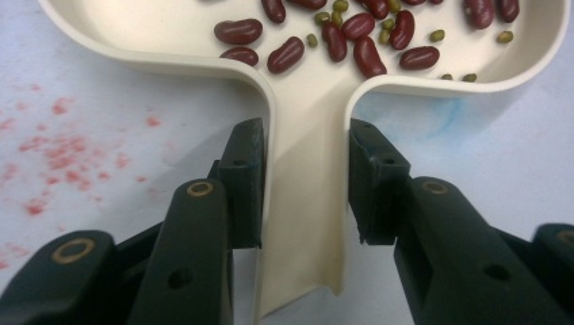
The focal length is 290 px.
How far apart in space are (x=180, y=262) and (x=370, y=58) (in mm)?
83

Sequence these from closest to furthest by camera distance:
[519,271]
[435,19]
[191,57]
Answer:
[519,271]
[191,57]
[435,19]

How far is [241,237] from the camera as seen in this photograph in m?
0.066

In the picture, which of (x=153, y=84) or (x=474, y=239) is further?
(x=153, y=84)

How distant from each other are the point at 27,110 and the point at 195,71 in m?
0.067

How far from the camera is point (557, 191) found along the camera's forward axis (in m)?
0.119

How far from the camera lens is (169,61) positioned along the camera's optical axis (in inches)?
3.10

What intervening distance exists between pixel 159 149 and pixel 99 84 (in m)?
0.031

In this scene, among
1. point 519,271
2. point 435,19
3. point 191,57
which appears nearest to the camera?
point 519,271

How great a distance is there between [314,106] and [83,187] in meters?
0.086

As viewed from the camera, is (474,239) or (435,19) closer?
(474,239)

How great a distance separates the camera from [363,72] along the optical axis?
9.7 cm

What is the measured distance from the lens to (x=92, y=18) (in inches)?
3.70

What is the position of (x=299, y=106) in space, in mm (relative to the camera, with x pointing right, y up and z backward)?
(5, 18, -96)

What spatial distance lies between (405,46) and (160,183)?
0.098 meters

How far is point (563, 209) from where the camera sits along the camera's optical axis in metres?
0.119

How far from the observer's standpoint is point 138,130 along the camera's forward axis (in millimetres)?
105

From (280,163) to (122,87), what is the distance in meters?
0.064

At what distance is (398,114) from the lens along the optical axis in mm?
113

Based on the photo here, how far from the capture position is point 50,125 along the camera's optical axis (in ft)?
0.335

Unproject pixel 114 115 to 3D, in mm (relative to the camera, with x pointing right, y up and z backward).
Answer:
(-61, 17, -104)

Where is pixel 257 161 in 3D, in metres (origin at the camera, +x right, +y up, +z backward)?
(-0.006, 0.000, -0.068)
